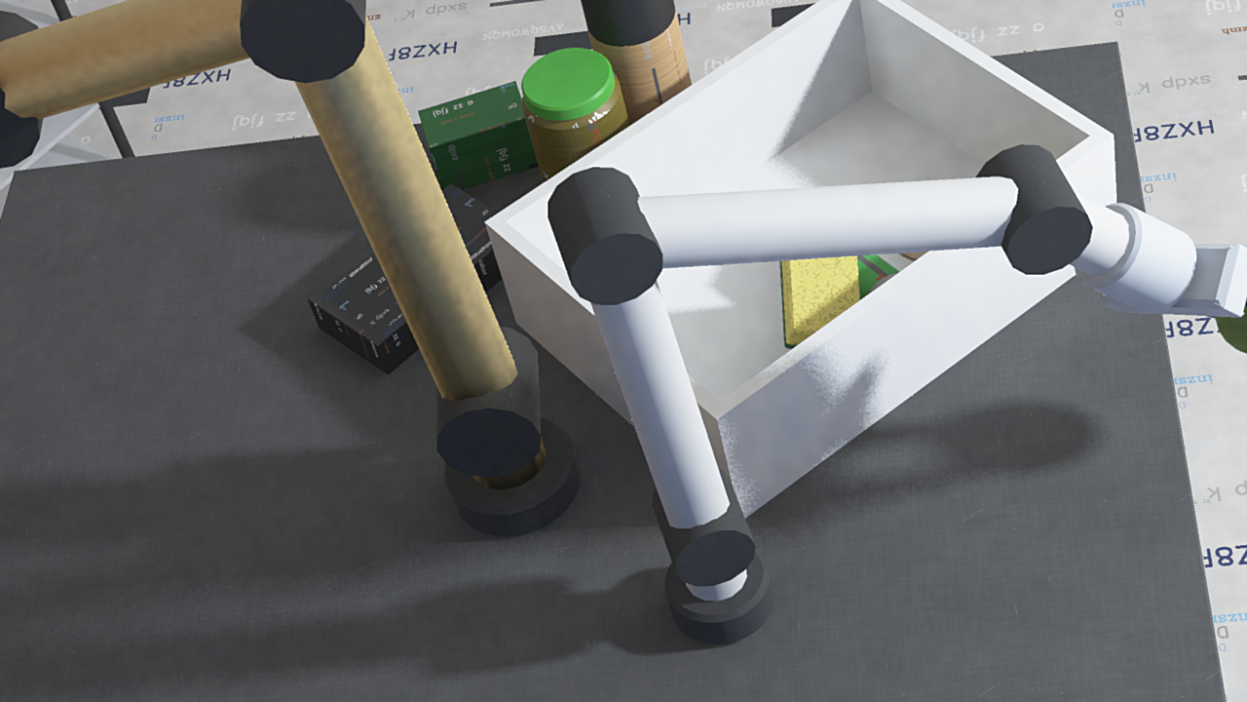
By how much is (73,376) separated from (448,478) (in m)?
0.401

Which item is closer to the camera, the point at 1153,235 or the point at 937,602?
the point at 1153,235

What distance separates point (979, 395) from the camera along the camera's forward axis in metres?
1.876

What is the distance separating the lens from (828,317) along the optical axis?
1.859m

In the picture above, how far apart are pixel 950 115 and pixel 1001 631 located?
50.9 cm

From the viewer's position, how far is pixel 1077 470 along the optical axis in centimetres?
180.9

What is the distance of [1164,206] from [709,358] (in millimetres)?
1345

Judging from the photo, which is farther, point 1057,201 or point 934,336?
point 934,336

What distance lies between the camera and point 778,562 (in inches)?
70.96

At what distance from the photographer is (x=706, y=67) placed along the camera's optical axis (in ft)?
11.378

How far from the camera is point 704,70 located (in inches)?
136.40

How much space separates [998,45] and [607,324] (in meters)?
1.976

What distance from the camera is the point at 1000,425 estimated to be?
6.076 ft

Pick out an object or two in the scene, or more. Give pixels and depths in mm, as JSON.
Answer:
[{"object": "box", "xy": [478, 136], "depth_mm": 2105}]

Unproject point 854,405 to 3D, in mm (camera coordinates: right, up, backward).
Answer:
(177, -41, -1847)

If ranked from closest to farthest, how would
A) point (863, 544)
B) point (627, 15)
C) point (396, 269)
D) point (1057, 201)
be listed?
point (1057, 201) → point (396, 269) → point (863, 544) → point (627, 15)

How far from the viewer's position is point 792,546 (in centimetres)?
181.0

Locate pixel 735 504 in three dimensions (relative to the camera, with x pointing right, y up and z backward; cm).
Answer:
(7.9, -10.9, -170.5)
